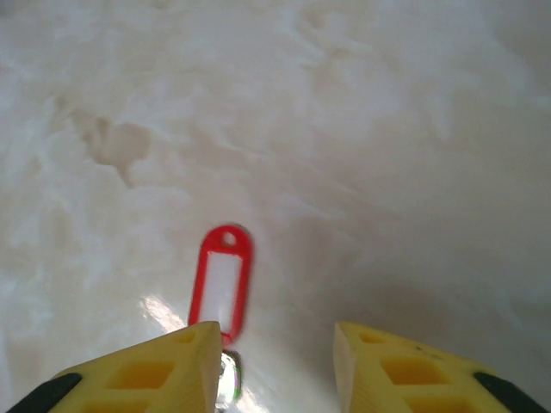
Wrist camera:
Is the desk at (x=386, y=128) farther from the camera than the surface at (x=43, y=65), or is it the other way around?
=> The surface at (x=43, y=65) is further.
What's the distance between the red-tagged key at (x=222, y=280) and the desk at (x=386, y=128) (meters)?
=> Around 0.087 m.
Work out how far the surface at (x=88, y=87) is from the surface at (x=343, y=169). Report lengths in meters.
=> 0.147 m or so.
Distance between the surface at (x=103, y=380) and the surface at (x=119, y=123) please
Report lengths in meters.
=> 0.139 m
